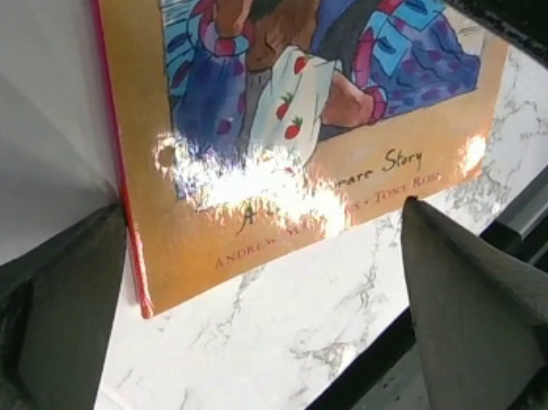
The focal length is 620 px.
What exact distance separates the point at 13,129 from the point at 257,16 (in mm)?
58

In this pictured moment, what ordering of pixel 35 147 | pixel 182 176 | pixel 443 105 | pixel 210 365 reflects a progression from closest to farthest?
1. pixel 35 147
2. pixel 182 176
3. pixel 443 105
4. pixel 210 365

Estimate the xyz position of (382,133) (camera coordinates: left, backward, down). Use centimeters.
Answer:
(-3.3, -18.6, -2.2)

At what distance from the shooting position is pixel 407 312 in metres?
0.32

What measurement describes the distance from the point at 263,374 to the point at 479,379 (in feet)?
0.52

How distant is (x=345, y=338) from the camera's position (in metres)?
0.28

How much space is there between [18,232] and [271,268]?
3.69 inches

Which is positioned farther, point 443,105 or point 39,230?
point 443,105

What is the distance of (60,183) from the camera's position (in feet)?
0.45

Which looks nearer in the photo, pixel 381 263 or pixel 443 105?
pixel 443 105

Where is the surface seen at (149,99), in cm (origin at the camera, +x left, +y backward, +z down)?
(2.8, -13.4, -2.3)

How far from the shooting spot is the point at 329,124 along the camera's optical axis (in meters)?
0.17

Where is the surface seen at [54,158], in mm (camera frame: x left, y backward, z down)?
(48, -132, -10)

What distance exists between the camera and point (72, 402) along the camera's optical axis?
11.7cm

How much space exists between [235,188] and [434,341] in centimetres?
6.7

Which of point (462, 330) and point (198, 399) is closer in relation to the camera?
point (462, 330)

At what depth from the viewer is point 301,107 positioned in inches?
6.34

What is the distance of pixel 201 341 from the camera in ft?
0.68

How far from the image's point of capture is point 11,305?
0.09m

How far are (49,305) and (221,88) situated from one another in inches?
2.55

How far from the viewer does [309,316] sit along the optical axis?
24.6 cm

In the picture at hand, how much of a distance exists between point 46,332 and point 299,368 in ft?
0.58

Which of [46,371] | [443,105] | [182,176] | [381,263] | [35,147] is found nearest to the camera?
[46,371]
